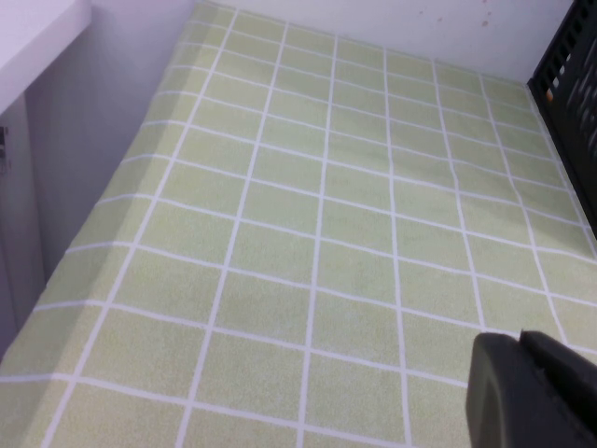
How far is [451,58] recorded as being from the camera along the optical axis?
54.8 centimetres

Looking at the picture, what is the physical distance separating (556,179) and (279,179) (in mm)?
225

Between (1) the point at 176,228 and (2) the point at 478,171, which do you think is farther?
(2) the point at 478,171

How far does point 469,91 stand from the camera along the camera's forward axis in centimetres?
51.6

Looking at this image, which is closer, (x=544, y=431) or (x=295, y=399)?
(x=544, y=431)

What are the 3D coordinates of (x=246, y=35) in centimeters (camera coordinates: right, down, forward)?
(-4.6, -16.7, 48.8)

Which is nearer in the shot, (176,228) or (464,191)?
(176,228)

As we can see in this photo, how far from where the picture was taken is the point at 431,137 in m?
0.439

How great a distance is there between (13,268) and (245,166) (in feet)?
1.421

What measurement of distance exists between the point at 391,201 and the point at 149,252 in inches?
6.32

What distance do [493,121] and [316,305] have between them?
28.4cm

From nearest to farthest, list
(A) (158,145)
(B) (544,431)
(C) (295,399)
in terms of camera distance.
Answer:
(B) (544,431) < (C) (295,399) < (A) (158,145)

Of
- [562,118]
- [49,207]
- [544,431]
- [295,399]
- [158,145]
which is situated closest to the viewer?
[544,431]

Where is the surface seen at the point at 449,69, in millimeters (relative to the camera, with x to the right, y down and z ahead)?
(141, -152, 540)

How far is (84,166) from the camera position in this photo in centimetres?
65.3

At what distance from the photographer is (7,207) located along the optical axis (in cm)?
60.9

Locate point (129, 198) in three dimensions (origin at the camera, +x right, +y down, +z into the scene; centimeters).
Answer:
(-9.4, -1.7, 31.3)

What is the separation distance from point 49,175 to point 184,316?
1.569 ft

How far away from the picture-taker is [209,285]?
0.279 metres

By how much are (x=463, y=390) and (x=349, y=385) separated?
0.057m

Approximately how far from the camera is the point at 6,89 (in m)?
0.406

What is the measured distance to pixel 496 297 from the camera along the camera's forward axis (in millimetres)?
325

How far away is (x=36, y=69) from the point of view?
445 mm
